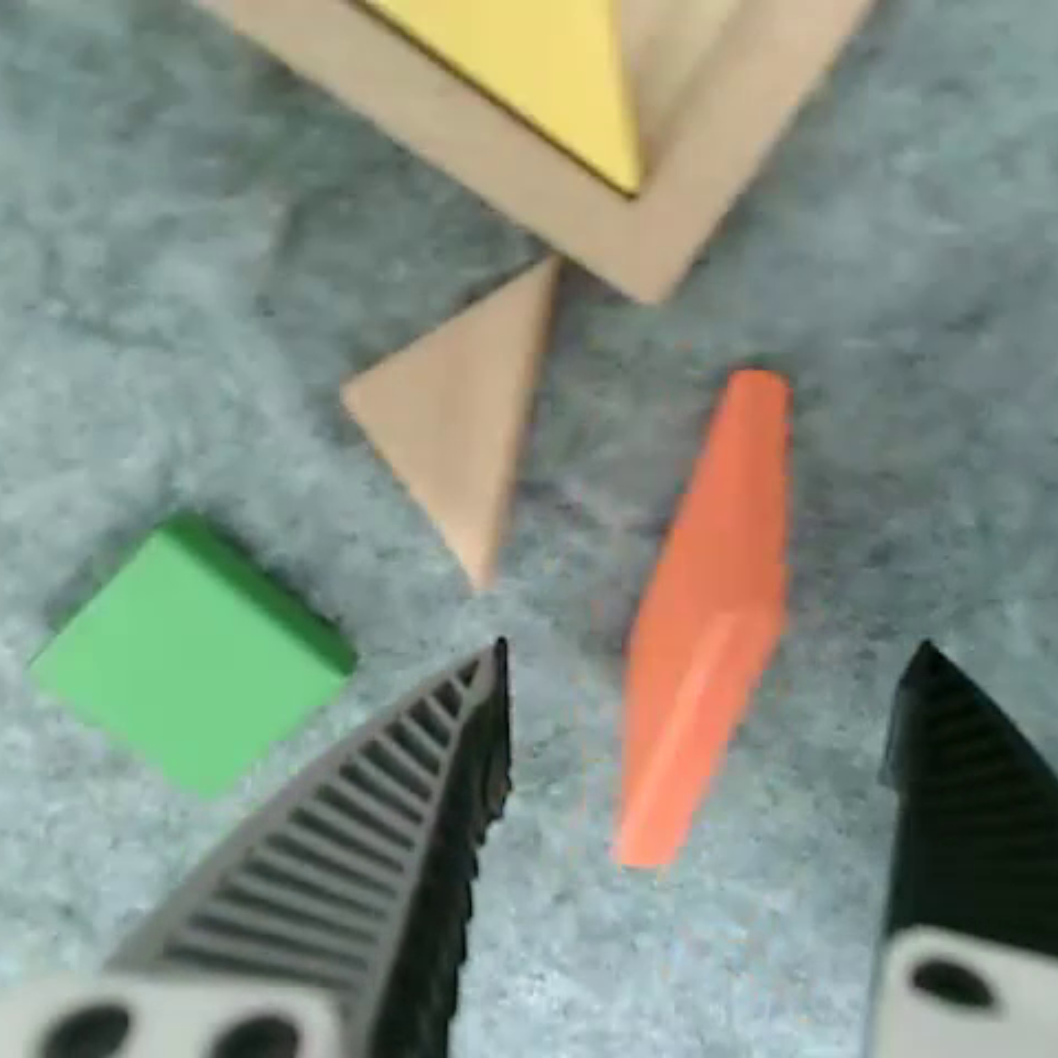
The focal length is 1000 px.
Which of these is closer to the viewer: the tan triangle at [441, 406] or the yellow triangle at [545, 56]? -> yellow triangle
Distance from the yellow triangle at [545, 56] to the green square at [192, 655], in inches? Roughly is fine. Just the number. -> 4
Before the grasp: does the green square at [192, 655] fit within a 0.6 inches grip aperture? (yes/no) -> no
Compute the depth of the green square at [192, 655] in camera coordinates. Give it in inches. Roughly is fine. Just the number. -> 6
